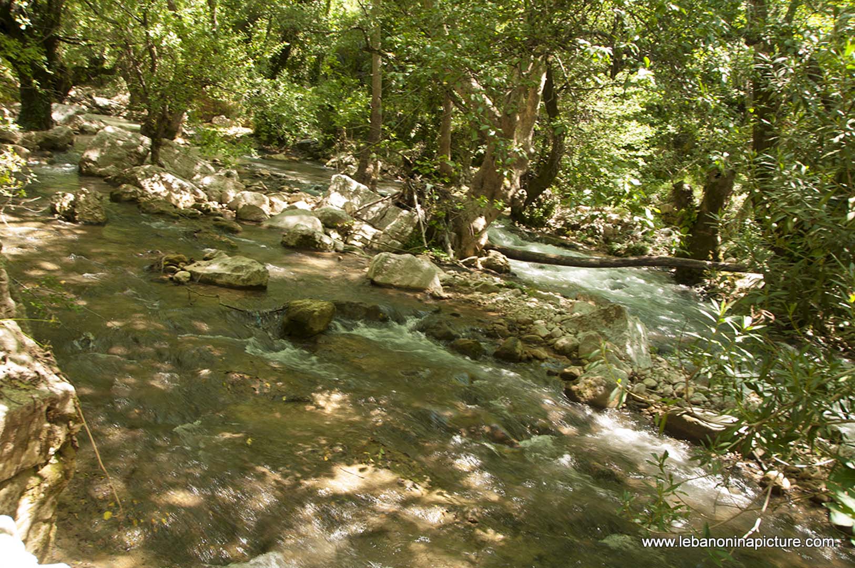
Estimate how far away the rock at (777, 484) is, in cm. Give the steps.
Edges: (764, 474), (789, 489)
Actual size ≈ 26.4 cm
Size in the image = √((789 - 764)² + (489 - 474)²) = 29 px
Focal length ≈ 550 px
Depth = focal length · actual size / size in the image = 550 · 26.4 / 29 = 500.7 cm
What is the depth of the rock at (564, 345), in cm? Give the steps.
Edges: (552, 345), (579, 345)
Actual size ≈ 35.2 cm
Size in the image = 579 - 552 = 27 px
Depth = focal length · actual size / size in the image = 550 · 35.2 / 27 = 717.0 cm
